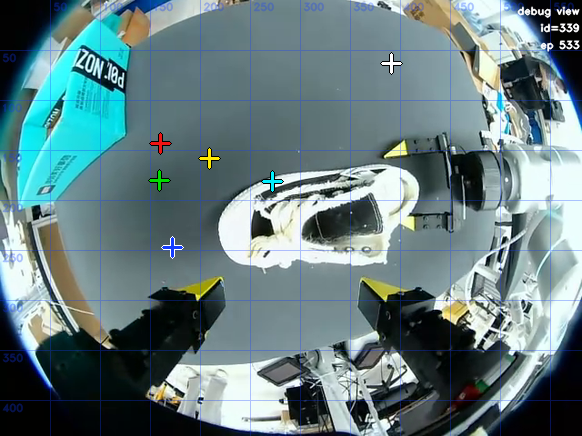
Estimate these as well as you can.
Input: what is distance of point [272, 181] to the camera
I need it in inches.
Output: 8.9
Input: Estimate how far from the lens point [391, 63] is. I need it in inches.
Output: 9.0
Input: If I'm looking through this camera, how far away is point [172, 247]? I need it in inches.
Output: 9.6
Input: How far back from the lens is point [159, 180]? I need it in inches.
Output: 8.9
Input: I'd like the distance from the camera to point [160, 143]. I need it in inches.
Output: 8.5
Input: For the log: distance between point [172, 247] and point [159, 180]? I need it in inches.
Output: 4.0
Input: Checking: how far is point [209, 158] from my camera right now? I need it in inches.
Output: 9.0
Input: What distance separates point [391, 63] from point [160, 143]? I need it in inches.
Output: 15.8
